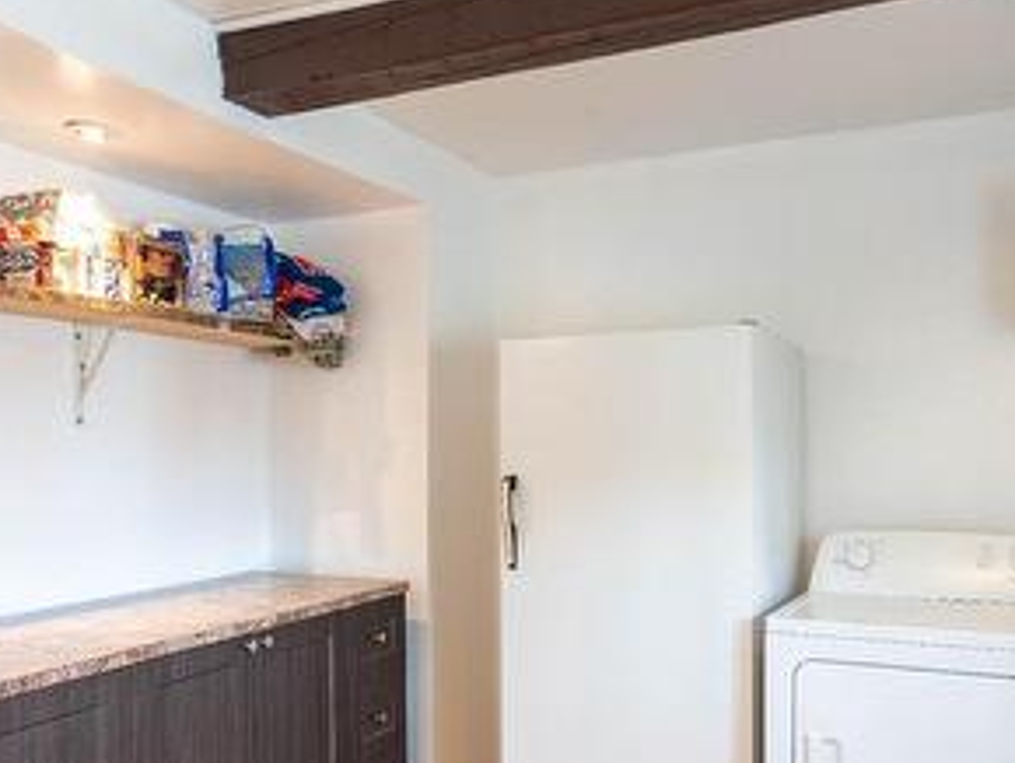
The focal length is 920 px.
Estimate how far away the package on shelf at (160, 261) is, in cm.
247.9
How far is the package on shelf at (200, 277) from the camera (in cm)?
261.1
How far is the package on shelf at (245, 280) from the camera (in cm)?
269.7
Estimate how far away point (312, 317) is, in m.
2.90
